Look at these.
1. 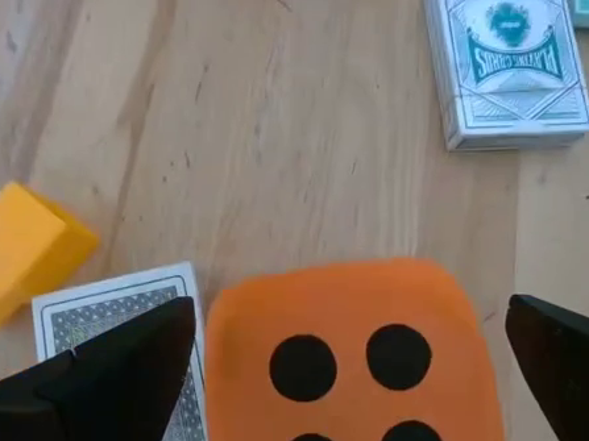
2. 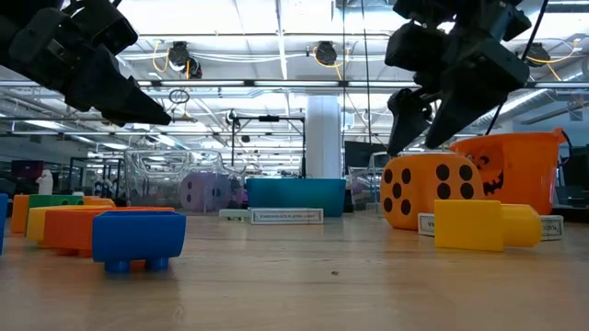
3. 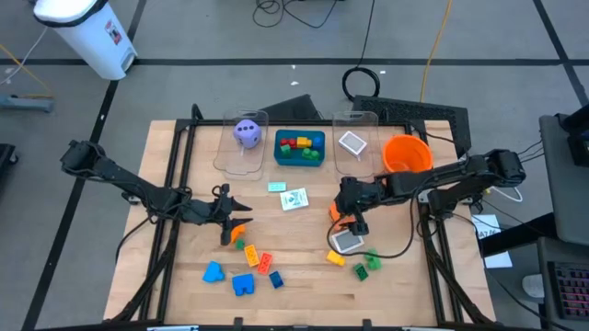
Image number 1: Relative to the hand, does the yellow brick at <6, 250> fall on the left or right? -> Left.
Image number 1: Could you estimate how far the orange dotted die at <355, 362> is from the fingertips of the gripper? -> 0.5 inches.
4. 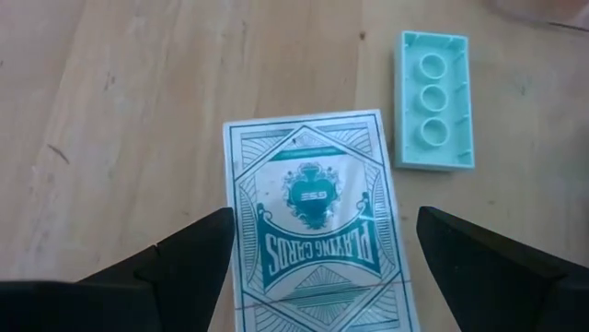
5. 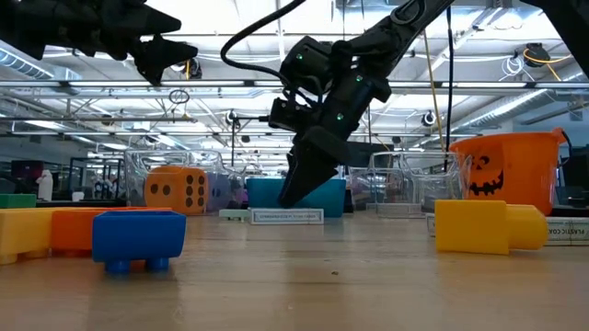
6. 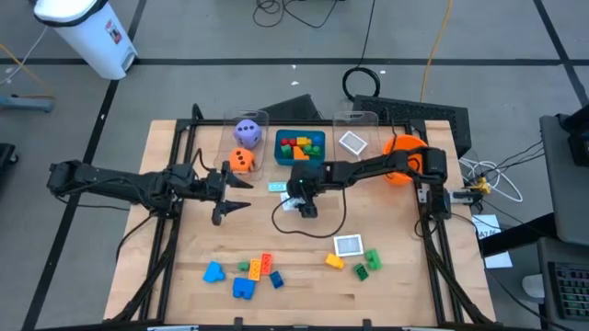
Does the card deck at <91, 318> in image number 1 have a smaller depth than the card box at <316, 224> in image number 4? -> No.
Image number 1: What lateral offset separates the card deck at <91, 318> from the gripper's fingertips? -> Left by 3.8 inches.
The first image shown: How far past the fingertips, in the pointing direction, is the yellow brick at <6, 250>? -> 2.1 inches.
